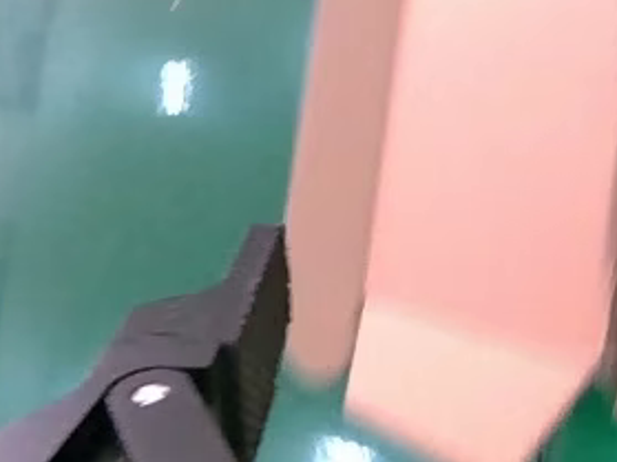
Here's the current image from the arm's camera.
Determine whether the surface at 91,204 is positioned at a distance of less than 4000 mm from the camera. Yes
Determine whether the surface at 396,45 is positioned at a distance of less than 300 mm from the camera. No
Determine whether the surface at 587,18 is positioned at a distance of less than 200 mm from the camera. No
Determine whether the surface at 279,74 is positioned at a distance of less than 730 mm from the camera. No
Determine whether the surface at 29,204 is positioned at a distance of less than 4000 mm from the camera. Yes
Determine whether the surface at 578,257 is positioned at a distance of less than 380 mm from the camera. Yes
